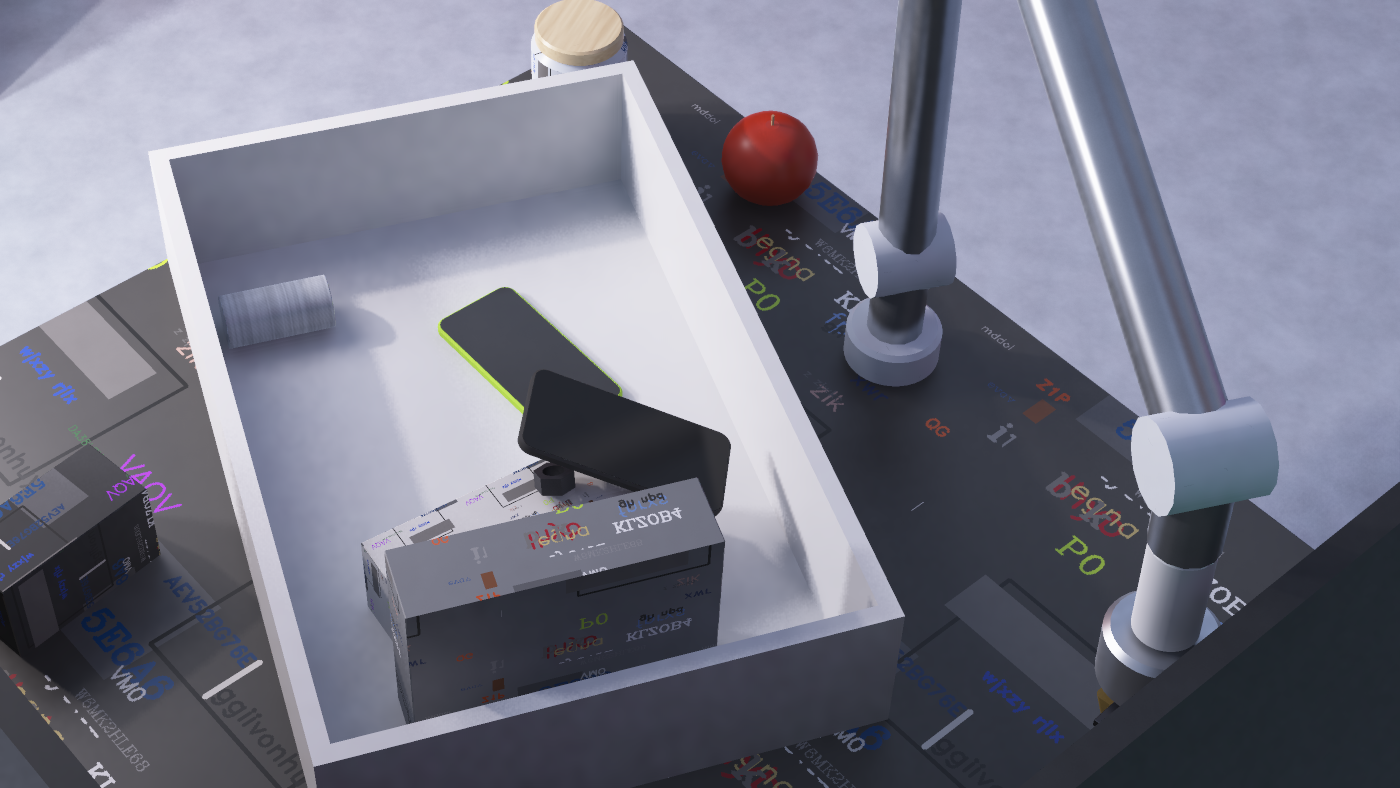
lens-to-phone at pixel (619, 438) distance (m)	1.71
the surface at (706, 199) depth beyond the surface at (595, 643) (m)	0.43
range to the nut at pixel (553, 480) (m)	1.68
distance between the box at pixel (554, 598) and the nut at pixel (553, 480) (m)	0.16
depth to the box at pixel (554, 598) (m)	1.54
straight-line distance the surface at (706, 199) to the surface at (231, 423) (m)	0.52
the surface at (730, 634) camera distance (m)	1.71
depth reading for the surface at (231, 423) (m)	1.67
